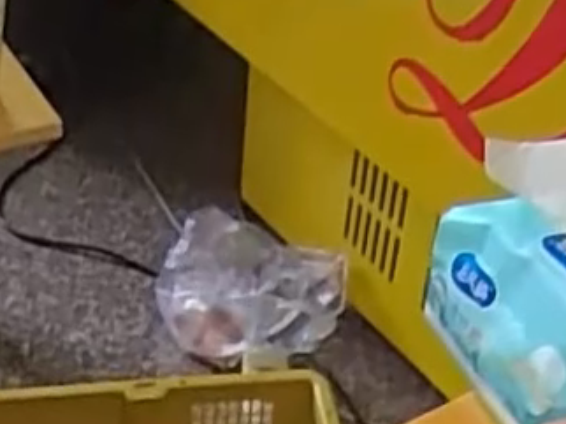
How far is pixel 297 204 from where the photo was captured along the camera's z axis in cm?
132.0

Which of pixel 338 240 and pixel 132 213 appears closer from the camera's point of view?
pixel 338 240

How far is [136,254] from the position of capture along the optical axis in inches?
54.87

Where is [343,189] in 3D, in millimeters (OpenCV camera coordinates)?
(69, -26, 1236)

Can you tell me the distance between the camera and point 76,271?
4.523 feet

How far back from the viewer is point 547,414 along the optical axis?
0.471 m

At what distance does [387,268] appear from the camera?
1.244 m

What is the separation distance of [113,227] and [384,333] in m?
0.413

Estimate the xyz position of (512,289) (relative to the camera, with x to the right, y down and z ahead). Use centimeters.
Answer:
(10.6, 3.6, 50.0)

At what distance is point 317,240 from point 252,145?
0.143 meters

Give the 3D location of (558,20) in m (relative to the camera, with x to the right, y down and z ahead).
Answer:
(0.208, -0.145, 0.815)

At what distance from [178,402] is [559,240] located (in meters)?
0.495

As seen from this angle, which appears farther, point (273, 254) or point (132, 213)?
point (132, 213)

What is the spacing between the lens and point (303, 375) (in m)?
0.923

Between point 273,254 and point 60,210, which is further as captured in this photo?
point 60,210

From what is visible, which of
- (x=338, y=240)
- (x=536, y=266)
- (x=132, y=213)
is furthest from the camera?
(x=132, y=213)

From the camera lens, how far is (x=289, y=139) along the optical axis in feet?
4.090

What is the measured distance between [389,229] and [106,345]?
37.1 cm

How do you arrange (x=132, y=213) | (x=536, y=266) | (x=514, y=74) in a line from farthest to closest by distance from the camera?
(x=132, y=213)
(x=514, y=74)
(x=536, y=266)

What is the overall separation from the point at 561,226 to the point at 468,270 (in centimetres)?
4.9

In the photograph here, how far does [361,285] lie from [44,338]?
37.9 cm

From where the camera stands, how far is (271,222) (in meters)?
1.370

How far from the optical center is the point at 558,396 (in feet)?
1.527
